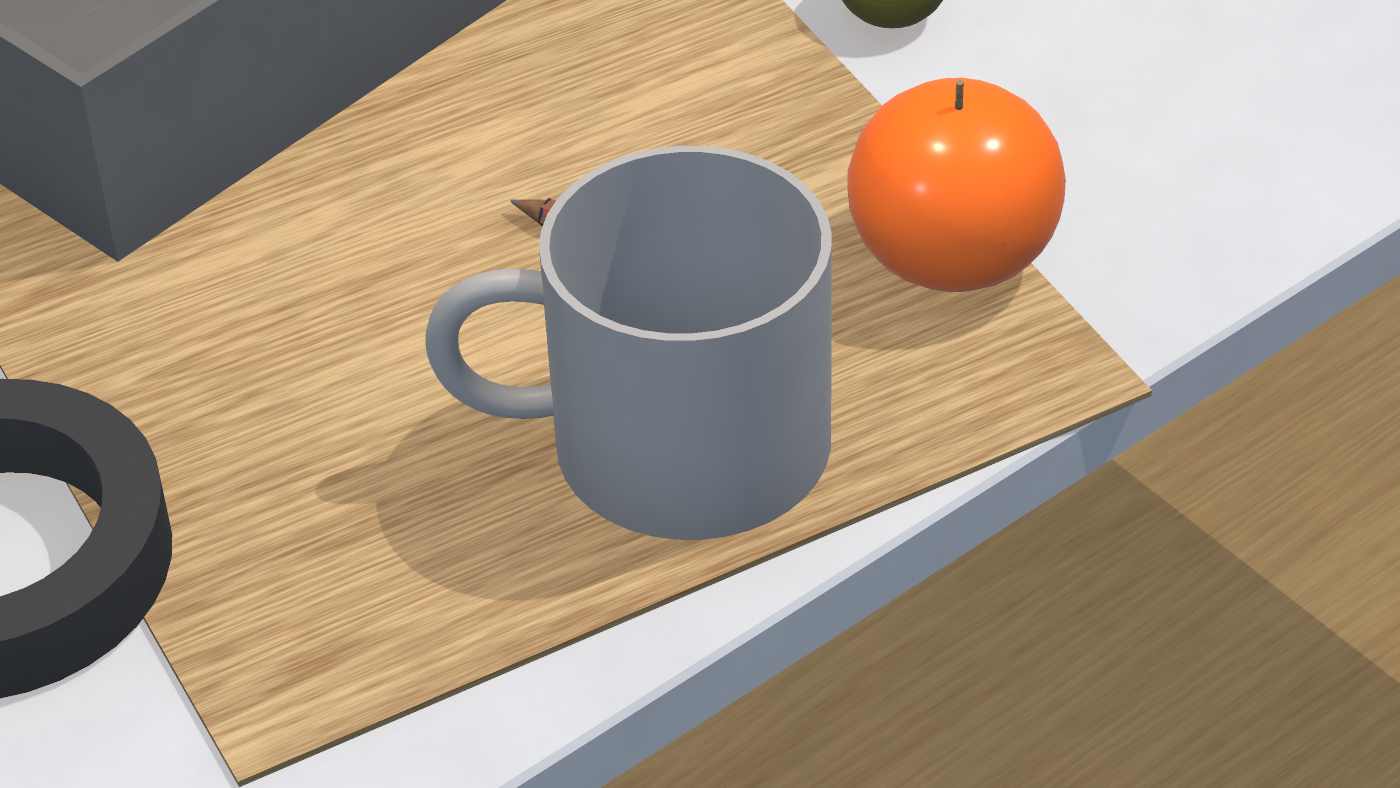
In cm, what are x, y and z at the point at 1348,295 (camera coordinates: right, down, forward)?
(21.8, -3.3, 106.5)

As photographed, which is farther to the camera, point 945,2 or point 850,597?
point 945,2

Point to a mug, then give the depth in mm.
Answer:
(672, 396), 921 mm

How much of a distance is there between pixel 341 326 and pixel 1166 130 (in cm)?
29.4

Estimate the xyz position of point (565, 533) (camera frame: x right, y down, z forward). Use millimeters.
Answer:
(-41, 42, 967)

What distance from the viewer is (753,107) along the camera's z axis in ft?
3.641

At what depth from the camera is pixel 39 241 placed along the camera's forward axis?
1.070 metres

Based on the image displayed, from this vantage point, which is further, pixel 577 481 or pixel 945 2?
pixel 945 2

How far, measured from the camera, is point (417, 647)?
93.6 cm

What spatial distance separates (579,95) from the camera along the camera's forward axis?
111.7cm

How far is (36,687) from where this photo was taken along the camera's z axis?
928 mm

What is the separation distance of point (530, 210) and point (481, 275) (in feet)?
0.407

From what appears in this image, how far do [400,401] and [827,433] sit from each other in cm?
13.9

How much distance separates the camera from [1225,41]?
1.133 m

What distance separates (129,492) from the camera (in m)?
0.951

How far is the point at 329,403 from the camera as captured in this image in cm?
101.0

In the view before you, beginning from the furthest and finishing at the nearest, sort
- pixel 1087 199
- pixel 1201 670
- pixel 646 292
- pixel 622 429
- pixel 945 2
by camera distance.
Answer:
pixel 1201 670 → pixel 945 2 → pixel 1087 199 → pixel 646 292 → pixel 622 429

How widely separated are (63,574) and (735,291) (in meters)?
0.227
